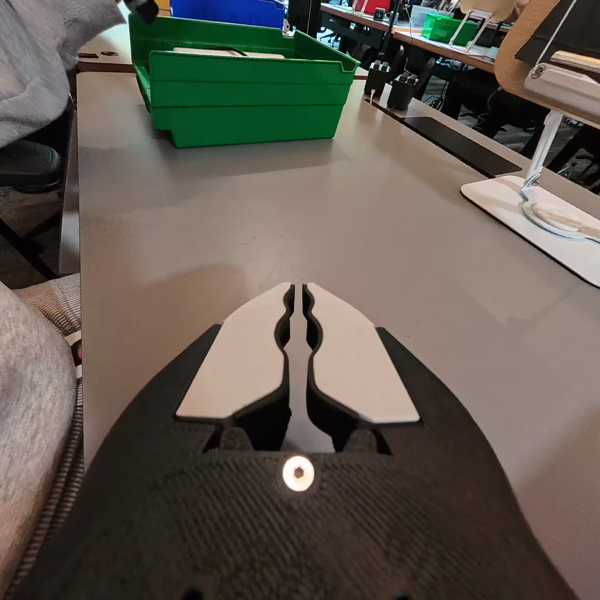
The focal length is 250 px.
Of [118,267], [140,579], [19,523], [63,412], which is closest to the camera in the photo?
[140,579]

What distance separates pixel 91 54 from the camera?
52.3 cm

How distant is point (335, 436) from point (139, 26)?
0.600 m

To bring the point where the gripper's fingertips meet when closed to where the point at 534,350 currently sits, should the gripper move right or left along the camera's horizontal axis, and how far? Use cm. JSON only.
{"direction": "right", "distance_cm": 20.5}

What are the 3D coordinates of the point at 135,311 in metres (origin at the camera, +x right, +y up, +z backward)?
(-0.127, -0.009, -0.195)

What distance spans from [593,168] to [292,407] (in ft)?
9.790

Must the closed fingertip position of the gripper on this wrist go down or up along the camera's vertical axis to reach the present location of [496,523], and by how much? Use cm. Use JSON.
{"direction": "down", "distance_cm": 4.9}

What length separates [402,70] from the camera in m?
1.742

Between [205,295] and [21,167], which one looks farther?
[21,167]

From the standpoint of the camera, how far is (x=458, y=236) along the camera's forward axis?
311 millimetres

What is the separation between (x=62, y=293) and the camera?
0.912 feet

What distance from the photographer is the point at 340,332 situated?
0.094 metres

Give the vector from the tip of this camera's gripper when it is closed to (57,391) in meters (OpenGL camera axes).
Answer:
(-0.182, -0.075, -0.043)

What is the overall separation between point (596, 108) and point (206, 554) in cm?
41.6

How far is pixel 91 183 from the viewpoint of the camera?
28.2 cm

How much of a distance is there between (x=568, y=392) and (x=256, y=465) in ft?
0.882

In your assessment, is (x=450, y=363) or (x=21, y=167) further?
(x=21, y=167)

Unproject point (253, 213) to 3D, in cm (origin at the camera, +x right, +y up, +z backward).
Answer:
(-5.3, 9.9, -28.7)

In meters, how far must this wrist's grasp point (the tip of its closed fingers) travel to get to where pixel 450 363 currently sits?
0.145

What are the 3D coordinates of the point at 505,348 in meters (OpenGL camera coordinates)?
(0.178, -0.042, -0.217)

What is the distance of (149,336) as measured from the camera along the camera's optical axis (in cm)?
18.4

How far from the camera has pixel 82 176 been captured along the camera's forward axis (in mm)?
288

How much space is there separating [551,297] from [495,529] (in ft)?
1.046

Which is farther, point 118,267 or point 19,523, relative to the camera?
point 118,267

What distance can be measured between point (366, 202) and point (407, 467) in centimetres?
33.1

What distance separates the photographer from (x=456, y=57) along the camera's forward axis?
1427mm

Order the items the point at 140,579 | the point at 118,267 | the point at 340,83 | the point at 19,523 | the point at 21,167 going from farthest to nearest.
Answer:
the point at 340,83 > the point at 21,167 > the point at 118,267 > the point at 19,523 > the point at 140,579
